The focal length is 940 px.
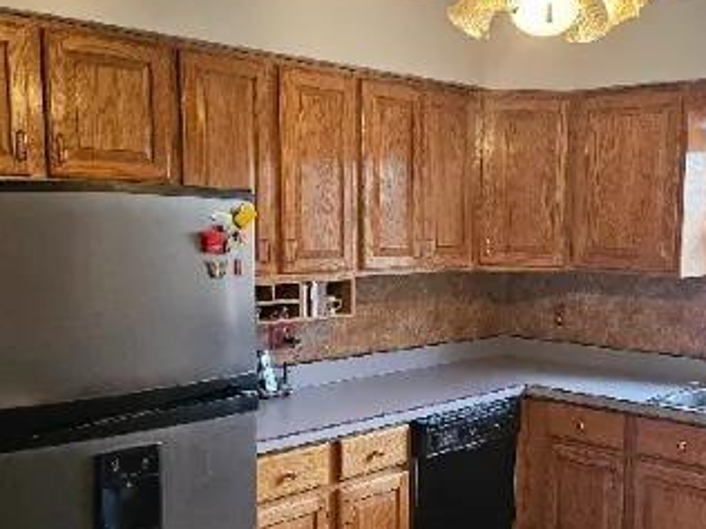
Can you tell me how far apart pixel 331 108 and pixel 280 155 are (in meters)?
0.31

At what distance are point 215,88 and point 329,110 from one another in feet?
1.60

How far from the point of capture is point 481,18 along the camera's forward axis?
206 centimetres

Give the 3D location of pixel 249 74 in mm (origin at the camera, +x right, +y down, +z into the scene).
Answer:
(-339, -632, 3271)

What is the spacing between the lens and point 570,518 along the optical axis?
3599 millimetres

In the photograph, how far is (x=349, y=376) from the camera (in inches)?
154

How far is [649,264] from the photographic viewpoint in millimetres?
3692

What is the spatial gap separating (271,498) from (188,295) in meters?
0.73

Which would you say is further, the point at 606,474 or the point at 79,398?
the point at 606,474

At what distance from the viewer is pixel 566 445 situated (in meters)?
3.60

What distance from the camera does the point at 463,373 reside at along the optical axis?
157 inches

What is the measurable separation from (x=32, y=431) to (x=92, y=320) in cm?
30

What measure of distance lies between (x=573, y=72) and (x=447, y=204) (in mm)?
769

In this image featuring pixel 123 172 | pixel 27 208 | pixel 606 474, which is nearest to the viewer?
pixel 27 208

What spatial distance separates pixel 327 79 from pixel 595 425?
1639 mm

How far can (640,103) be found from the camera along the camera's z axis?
12.3ft

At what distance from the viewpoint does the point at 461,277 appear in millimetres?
4386

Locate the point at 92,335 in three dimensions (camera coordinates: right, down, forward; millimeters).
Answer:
(-631, 179, 2390)

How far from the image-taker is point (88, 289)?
7.82 ft

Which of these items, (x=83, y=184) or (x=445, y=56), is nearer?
(x=83, y=184)

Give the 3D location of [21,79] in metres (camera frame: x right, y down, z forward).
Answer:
(-0.90, -0.50, 2.75)

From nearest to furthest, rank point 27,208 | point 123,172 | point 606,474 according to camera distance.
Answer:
1. point 27,208
2. point 123,172
3. point 606,474
